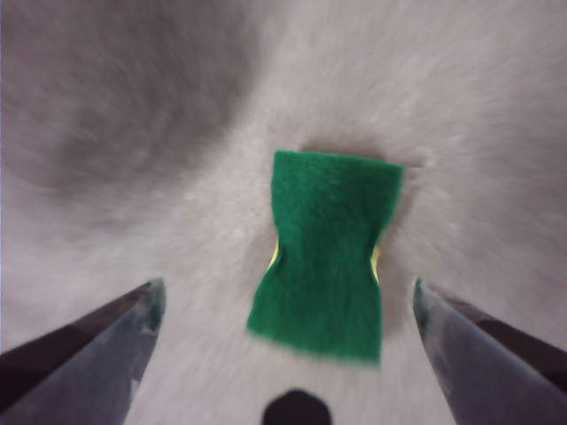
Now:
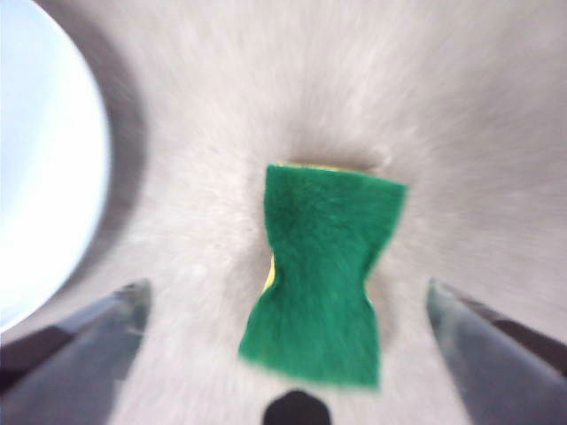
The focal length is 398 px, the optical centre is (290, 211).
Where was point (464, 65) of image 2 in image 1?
[518, 85]
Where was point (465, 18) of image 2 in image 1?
[525, 42]
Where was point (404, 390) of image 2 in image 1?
on the gripper
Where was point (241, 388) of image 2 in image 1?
on the gripper
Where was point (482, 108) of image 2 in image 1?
[530, 128]
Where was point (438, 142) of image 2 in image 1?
[481, 154]
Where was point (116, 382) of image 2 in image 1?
on the gripper
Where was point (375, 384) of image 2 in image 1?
on the gripper
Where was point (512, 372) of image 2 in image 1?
on the gripper
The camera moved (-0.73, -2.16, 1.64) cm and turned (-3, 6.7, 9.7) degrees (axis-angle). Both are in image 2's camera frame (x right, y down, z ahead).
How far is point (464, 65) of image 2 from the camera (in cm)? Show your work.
Match in image 1: (518, 85)
Lens distortion: small
With the camera's turn undone = (518, 85) rotated by (3, -6.7, -9.7) degrees = (439, 37)
Disparity in y = 37 − 65 = -28 px
Pixels from centre = 37 − 211 = -174 px
Depth = (focal length × move down − pixels from centre × move ahead) / disparity = (398 × (-2.16) − (-174) × 1.64) / (-28) = (-859.68 − (-285.36)) / (-28) = -574.32 / (-28) = 20.5 cm
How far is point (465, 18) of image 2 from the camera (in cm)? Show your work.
Match in image 1: (525, 42)
Lens distortion: small
With the camera's turn undone = (525, 42) rotated by (3, -6.7, -9.7) degrees = (440, -6)
Disparity in x = 440 − 465 = -25 px
Pixels from centre = 440 − 290 = 150 px
Depth = (focal length × move right − pixels from centre × move ahead) / disparity = (398 × (-0.73) − 150 × 1.64) / (-25) = (-290.54 − 246) / (-25) = -536.54 / (-25) = 21.5 cm
